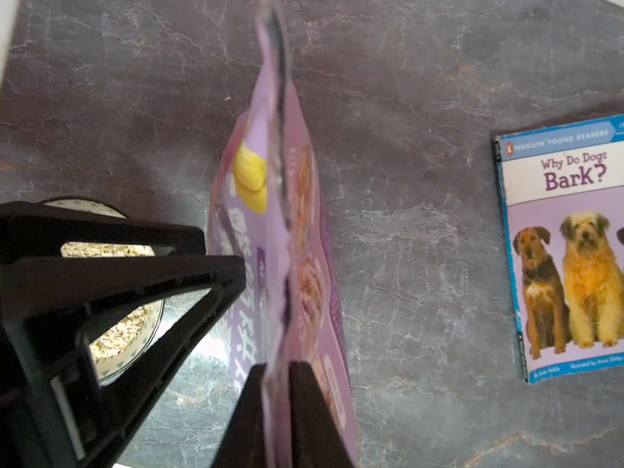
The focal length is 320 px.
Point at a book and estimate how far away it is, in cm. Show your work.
Location: (583, 243)
Edge pixels: (572, 123), (603, 368)
Size in pixels = √((603 - 572)² + (368 - 123)²) = 247 px
Actual size ≈ 22.8 cm
Distance from the camera = focal length × actual size / size in pixels = 320 × 22.8 / 247 = 29.5 cm
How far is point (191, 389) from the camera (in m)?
0.276
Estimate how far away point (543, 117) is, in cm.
31.7
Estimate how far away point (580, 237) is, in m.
0.311
